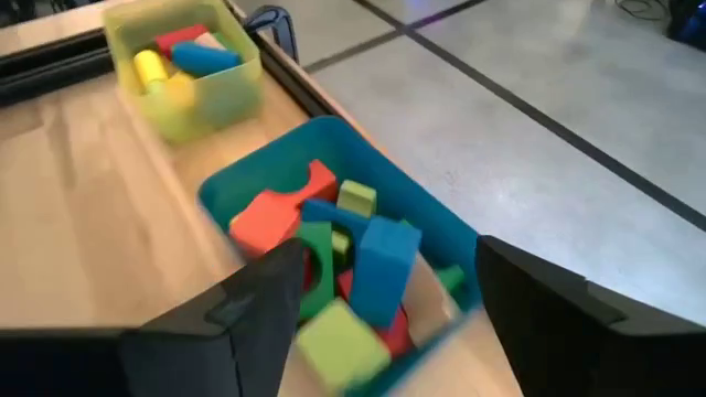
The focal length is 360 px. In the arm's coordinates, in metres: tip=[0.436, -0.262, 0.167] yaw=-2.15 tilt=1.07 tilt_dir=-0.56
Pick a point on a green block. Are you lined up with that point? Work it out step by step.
Green block: pixel (344, 351)
Where the gripper would land, going straight down: (380, 349)
Error right in the picture: about -0.017 m
Error up in the picture: about -0.001 m
Picture right, in the arm's axes = (cos(yaw), sin(yaw)) = (cos(-2.15), sin(-2.15)) = (-0.547, -0.837)
Picture up, in the arm's axes = (-sin(yaw), cos(yaw)) = (0.837, -0.547)
Move = error right * picture right + error up * picture up = -0.017 * (-0.547, -0.837) + (-0.001) * (0.837, -0.547) = (0.008, 0.015) m
Target = tip + move = (0.436, -0.262) + (0.008, 0.015) = (0.444, -0.247) m
Distance to move = sqrt(0.008^2 + 0.015^2) = 0.017 m
Lined up (within 0.02 m)? 0.017 < 0.02, so yes
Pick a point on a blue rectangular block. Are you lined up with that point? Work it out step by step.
Blue rectangular block: pixel (386, 253)
Where the gripper would land, going straight down: (380, 349)
Error right in the picture: about 0.003 m
Error up in the picture: about 0.043 m
Picture right, in the arm's axes = (cos(yaw), sin(yaw)) = (cos(-2.15), sin(-2.15)) = (-0.547, -0.837)
Picture up, in the arm's axes = (-sin(yaw), cos(yaw)) = (0.837, -0.547)
Move = error right * picture right + error up * picture up = 0.003 * (-0.547, -0.837) + 0.043 * (0.837, -0.547) = (0.034, -0.026) m
Target = tip + move = (0.436, -0.262) + (0.034, -0.026) = (0.470, -0.288) m
Distance to move = sqrt(0.034^2 + (-0.026)^2) = 0.043 m
Lined up (within 0.02 m)? 0.043 >= 0.02, so no
